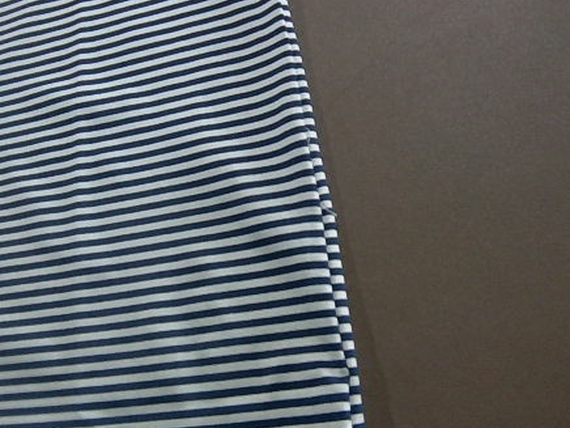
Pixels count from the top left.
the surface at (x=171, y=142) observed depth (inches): 10.9
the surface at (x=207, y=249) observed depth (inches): 10.2
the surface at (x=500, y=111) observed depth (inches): 9.4
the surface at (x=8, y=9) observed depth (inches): 12.9
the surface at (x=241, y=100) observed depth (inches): 10.8
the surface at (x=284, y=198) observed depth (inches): 9.9
